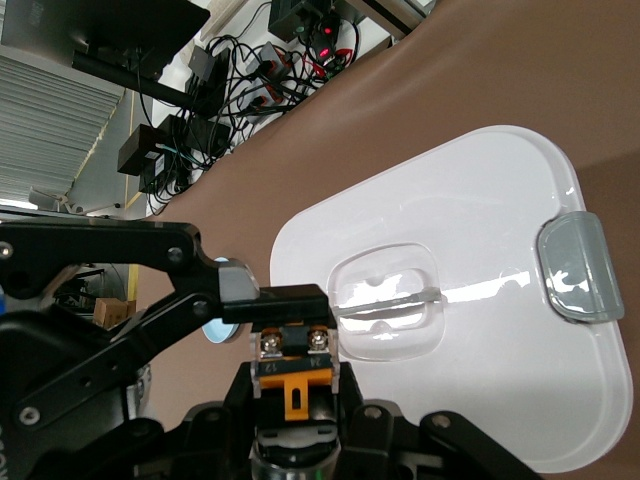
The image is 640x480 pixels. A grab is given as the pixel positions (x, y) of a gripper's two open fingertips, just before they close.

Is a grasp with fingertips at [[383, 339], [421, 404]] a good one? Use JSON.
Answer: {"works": false, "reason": "misses"}

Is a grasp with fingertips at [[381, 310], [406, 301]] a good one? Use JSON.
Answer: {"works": false, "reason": "too_narrow"}

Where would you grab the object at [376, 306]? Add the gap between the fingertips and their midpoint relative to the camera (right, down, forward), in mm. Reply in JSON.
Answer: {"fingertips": [[395, 288], [401, 322]], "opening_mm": 27, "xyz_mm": [62, 51, 311]}

